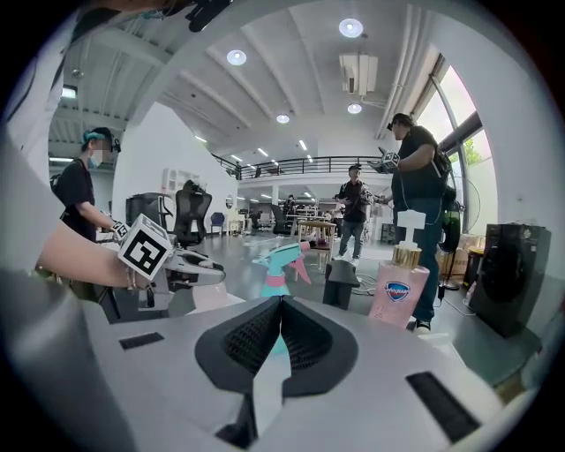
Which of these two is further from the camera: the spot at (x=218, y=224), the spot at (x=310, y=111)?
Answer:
The spot at (x=310, y=111).
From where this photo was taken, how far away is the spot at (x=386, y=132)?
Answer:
Approximately 13.2 ft.
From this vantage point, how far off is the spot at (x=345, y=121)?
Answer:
Approximately 15.7 ft.
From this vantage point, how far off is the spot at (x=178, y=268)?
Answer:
Approximately 0.6 ft.
